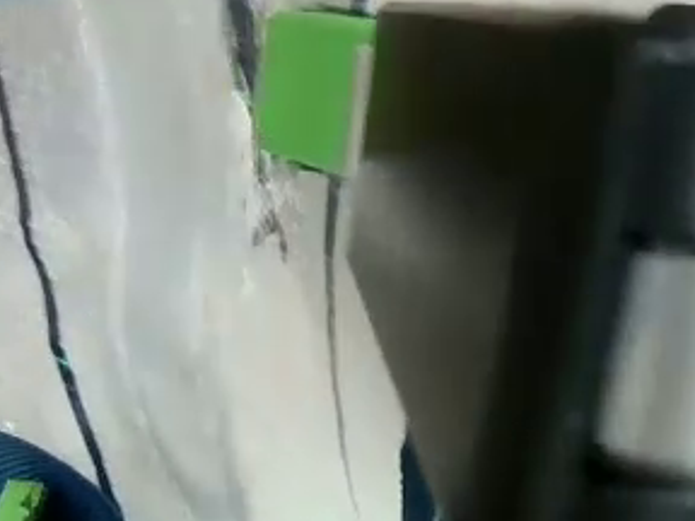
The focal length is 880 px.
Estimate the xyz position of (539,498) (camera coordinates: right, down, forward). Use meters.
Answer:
(0.008, 0.010, 0.037)

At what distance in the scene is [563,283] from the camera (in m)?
0.036

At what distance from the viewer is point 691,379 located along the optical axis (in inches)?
1.36

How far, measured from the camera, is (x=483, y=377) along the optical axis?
0.041 meters

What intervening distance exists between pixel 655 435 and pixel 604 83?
1.5cm

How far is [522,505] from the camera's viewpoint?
0.038 meters

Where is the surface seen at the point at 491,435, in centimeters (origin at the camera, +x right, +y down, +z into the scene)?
(0.7, 0.8, 4.0)

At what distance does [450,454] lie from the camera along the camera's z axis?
0.047 meters

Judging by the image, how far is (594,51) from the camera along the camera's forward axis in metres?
0.035

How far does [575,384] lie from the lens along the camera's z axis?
0.036 metres

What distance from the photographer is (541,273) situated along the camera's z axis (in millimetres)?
37

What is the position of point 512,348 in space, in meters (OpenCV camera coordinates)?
(0.007, 0.004, 0.039)

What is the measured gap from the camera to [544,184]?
1.47 inches
